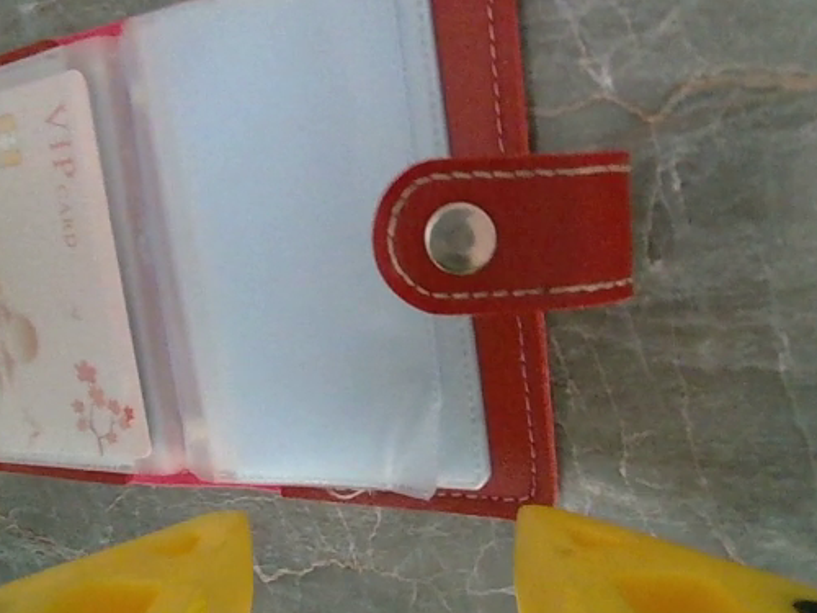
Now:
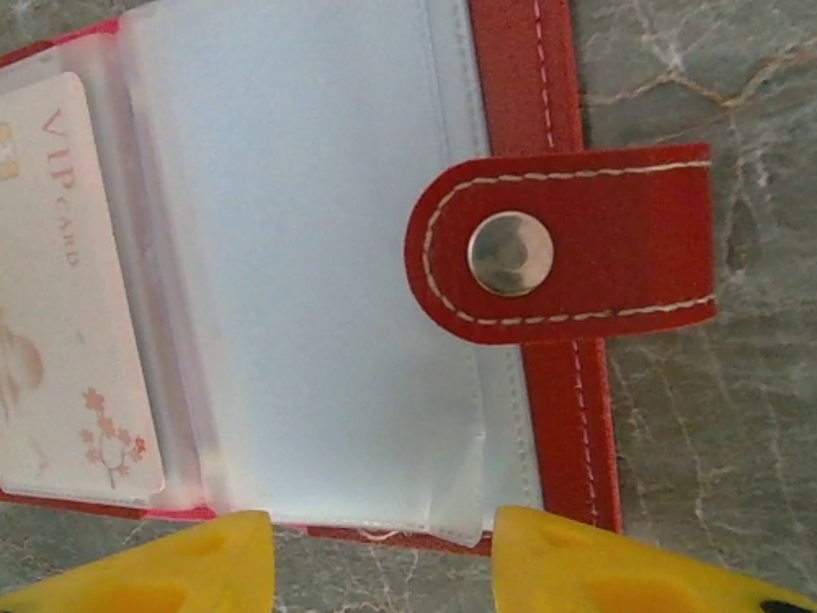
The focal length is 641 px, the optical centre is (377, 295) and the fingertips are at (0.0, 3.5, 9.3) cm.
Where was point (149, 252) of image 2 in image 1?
[142, 236]
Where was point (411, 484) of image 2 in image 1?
[375, 446]
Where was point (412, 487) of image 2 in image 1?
[376, 449]
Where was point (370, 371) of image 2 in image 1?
[340, 343]
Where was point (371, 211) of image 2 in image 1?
[345, 201]
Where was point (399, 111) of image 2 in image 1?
[372, 116]
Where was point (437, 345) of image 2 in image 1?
[398, 317]
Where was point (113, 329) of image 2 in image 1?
[107, 306]
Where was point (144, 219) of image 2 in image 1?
[139, 206]
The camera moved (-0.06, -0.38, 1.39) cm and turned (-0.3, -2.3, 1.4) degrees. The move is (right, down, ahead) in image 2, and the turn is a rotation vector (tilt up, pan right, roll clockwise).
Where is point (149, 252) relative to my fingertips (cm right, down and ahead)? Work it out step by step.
Same point in image 1: (142, 236)
Lens distortion: small
Corrected for the turn = (142, 236) rotated by (0.3, 2.3, -1.4) degrees = (169, 239)
Parallax in x = 169 − 149 = 20 px
Pixels from centre = 169 − 377 = -208 px
Depth = (focal length × move right − pixels from centre × move ahead) ÷ parallax = (641 × (-0.06) − (-208) × 1.39) ÷ 20 = (-38.46 − (-289.12)) ÷ 20 = 250.66 ÷ 20 = 12.5 cm
Right of the camera = (x − centre x) × depth ÷ focal length = (149 − 377) × 12.5 ÷ 641 = -4.4 cm
Down from the camera = (y − centre y) × depth ÷ focal length = (252 − 295) × 12.5 ÷ 641 = -0.8 cm
From the fingertips = (right, down, depth) − fingertips = (-4.4, -0.8, 12.5) − (0.0, 3.5, 9.3) = (-4.4, -4.3, 3.2) cm
Between the fingers? no
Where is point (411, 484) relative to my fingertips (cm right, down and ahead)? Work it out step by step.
Same point in image 1: (375, 446)
Lens distortion: small
Corrected for the turn = (375, 446) rotated by (0.3, 2.3, -1.4) degrees = (404, 442)
Parallax in y = 442 − 484 = -42 px
Pixels from centre = 442 − 295 = 147 px
Depth = (focal length × move down − pixels from centre × move ahead) ÷ parallax = (641 × (-0.38) − 147 × 1.39) ÷ (-42) = (-243.58 − 204.33) ÷ (-42) = -447.91 ÷ (-42) = 10.7 cm
Right of the camera = (x − centre x) × depth ÷ focal length = (411 − 377) × 10.7 ÷ 641 = 0.6 cm
Down from the camera = (y − centre y) × depth ÷ focal length = (484 − 295) × 10.7 ÷ 641 = 3.2 cm
From the fingertips = (right, down, depth) − fingertips = (0.6, 3.2, 10.7) − (0.0, 3.5, 9.3) = (0.6, -0.3, 1.4) cm
Between the fingers? maybe
